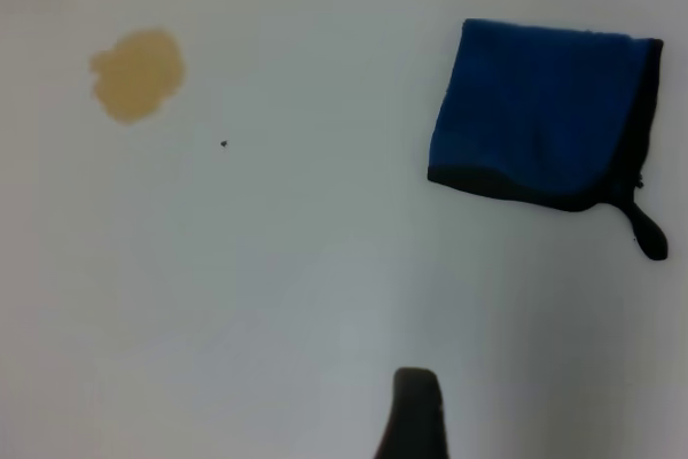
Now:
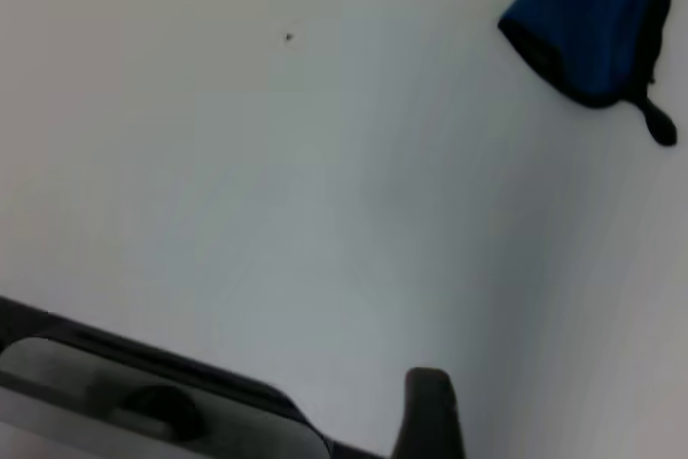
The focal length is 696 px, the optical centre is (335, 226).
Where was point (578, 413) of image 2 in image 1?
out of view
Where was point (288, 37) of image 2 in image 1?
[228, 143]
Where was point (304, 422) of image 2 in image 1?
out of view
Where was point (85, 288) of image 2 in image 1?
[35, 446]
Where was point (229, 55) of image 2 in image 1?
[170, 170]
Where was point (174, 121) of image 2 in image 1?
[119, 246]
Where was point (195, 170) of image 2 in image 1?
[144, 296]
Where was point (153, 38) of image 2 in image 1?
[90, 165]
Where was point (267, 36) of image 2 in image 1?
[206, 145]
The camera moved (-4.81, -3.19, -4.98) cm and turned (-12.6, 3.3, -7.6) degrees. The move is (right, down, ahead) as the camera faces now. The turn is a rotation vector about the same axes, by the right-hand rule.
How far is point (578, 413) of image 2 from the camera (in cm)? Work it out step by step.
In image 1: out of view, so can't triangulate
Estimated depth ≈ 49.5 cm
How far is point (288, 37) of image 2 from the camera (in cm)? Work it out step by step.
In image 1: (228, 143)
Lens distortion: small
With the camera's turn undone = (228, 143) rotated by (12.6, -3.3, 7.6) degrees = (203, -38)
Parallax in x = 203 − 288 = -85 px
Pixels from centre = 203 − 335 = -132 px
Depth = (focal length × move right − pixels from centre × move ahead) ÷ parallax = (696 × (-4.81) − (-132) × (-4.98)) ÷ (-85) = (-3347.76 − 657.36) ÷ (-85) = -4005.12 ÷ (-85) = 47.1 cm
